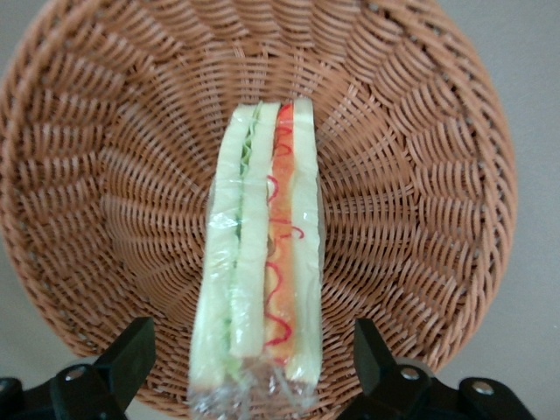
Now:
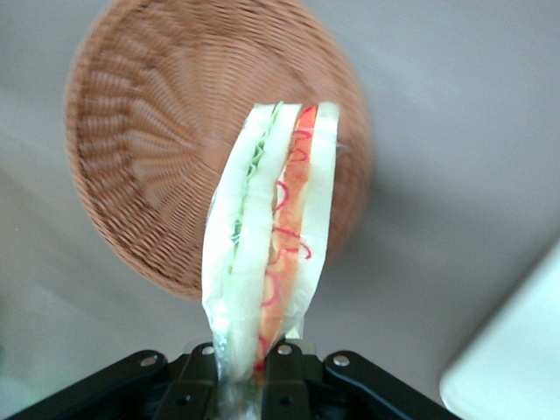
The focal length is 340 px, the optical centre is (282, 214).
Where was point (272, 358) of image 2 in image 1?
on the gripper
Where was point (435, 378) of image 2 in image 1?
out of view
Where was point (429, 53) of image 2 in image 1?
out of view
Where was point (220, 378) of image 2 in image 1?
on the gripper
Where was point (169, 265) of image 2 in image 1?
hidden
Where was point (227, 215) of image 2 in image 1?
moved
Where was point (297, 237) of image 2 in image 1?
moved
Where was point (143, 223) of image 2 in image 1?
[112, 291]
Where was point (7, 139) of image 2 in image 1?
out of view
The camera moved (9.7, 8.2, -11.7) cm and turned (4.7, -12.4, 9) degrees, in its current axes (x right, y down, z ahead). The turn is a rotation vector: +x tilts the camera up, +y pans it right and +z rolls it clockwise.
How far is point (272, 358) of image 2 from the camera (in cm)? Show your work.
In image 1: it moves with the camera, so can't triangulate
Depth ≈ 11.3 cm
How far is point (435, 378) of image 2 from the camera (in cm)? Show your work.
In image 1: out of view, so can't triangulate
Depth ≈ 35.6 cm
